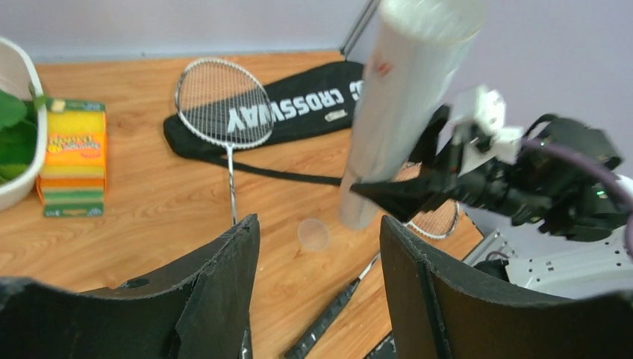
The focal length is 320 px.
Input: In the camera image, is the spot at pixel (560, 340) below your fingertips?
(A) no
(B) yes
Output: B
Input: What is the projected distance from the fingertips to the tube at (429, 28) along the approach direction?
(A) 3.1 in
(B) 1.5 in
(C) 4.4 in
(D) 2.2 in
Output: C
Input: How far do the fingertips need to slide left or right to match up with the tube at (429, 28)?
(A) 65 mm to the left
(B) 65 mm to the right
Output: B
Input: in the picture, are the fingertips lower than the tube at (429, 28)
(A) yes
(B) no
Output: A
